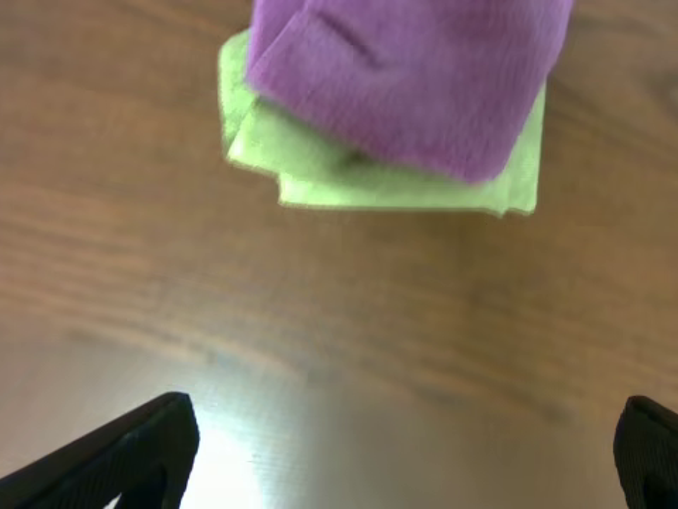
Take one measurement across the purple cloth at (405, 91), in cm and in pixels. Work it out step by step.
Physical size ≈ 14.0 cm
Opposite edges: (257, 91), (538, 91)
Apparent size = 538 - 257 = 281 px
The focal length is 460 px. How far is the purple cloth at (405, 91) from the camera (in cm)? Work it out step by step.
Distance = focal length · physical size / apparent size = 460 · 14.0 / 281 = 22.9 cm
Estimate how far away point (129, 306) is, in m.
0.268
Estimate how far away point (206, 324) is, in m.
0.276
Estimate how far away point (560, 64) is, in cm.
31.6
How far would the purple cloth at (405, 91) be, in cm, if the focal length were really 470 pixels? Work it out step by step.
Distance = focal length · physical size / apparent size = 470 · 14.0 / 281 = 23.4 cm
